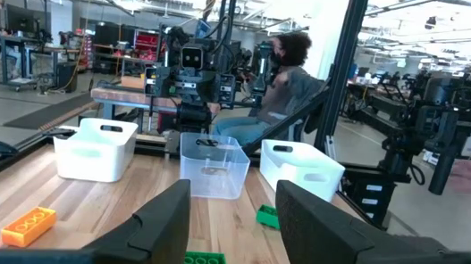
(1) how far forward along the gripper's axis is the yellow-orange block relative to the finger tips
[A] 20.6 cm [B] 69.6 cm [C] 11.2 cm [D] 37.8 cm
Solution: A
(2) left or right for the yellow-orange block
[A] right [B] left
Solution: B
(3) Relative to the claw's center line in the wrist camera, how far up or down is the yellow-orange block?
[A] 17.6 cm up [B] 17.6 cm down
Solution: B
